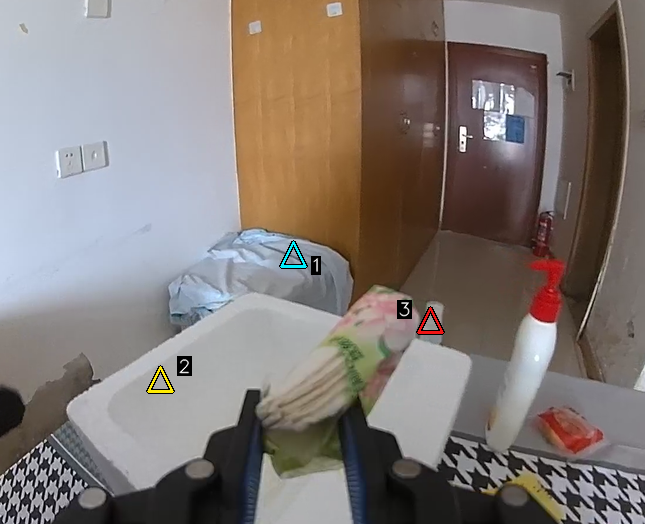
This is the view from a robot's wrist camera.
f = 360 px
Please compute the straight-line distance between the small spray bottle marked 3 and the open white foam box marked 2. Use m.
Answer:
about 0.252 m
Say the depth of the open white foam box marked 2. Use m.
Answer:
about 0.195 m
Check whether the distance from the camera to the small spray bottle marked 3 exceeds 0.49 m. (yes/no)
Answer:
no
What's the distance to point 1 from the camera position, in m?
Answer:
about 1.421 m
